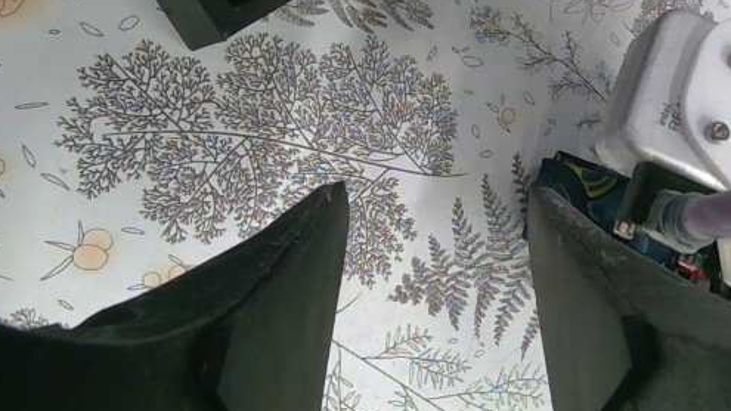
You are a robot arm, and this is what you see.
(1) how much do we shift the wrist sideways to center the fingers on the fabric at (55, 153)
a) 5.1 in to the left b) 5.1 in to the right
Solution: a) 5.1 in to the left
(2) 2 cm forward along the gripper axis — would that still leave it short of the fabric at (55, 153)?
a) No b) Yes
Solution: b) Yes
